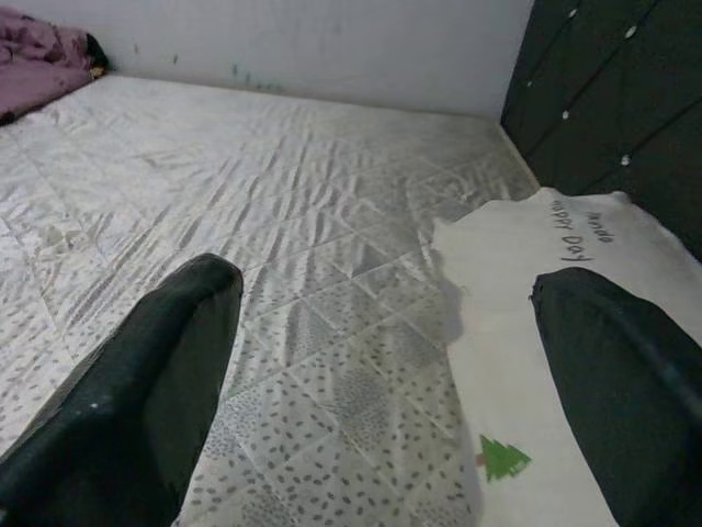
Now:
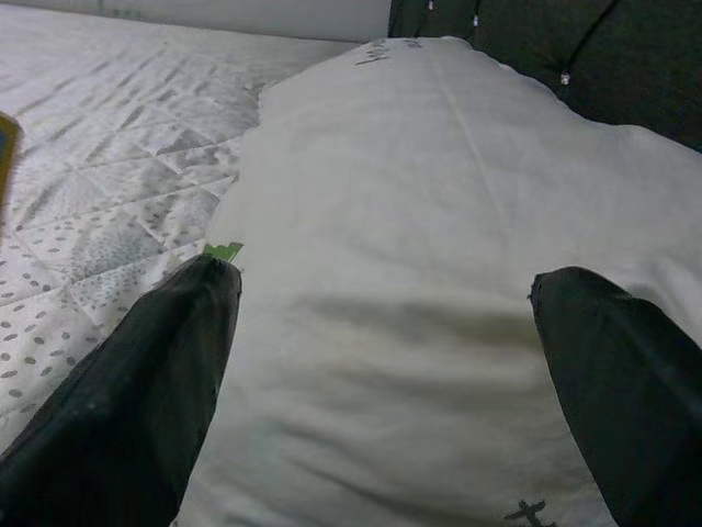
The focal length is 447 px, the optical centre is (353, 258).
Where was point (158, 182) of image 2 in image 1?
[365, 312]
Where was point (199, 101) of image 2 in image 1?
[362, 205]
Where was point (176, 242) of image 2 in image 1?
[399, 380]
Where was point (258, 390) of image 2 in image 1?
out of view
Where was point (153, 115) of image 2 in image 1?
[333, 226]
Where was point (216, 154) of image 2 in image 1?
[397, 274]
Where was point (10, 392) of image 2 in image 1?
out of view
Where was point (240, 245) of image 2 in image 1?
[526, 457]
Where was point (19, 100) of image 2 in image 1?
[229, 211]
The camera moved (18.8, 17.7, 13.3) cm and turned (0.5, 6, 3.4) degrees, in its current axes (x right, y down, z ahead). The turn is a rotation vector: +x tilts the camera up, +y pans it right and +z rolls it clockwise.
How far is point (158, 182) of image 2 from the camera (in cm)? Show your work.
Match in image 1: (365, 312)
Lens distortion: small
With the camera's turn undone = (365, 312) rotated by (-0.5, -6, -3.4) degrees = (321, 317)
Shift in x = 321 − 158 = 163 px
Pixels from centre = 321 − 353 = -32 px
Depth = (focal length × move right − pixels from centre × move ahead) ÷ shift = (447 × 18.8 − (-32) × 13.3) ÷ 163 = (8403.6 − (-425.6)) ÷ 163 = 8829.2 ÷ 163 = 54.2 cm
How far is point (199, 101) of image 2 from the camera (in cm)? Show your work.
Match in image 1: (362, 205)
Lens distortion: small
With the camera's turn undone = (362, 205) rotated by (-0.5, -6, -3.4) degrees = (312, 210)
Shift in x = 312 − 199 = 113 px
Pixels from centre = 312 − 353 = -41 px
Depth = (focal length × move right − pixels from centre × move ahead) ÷ shift = (447 × 18.8 − (-41) × 13.3) ÷ 113 = (8403.6 − (-545.3)) ÷ 113 = 8948.9 ÷ 113 = 79.2 cm
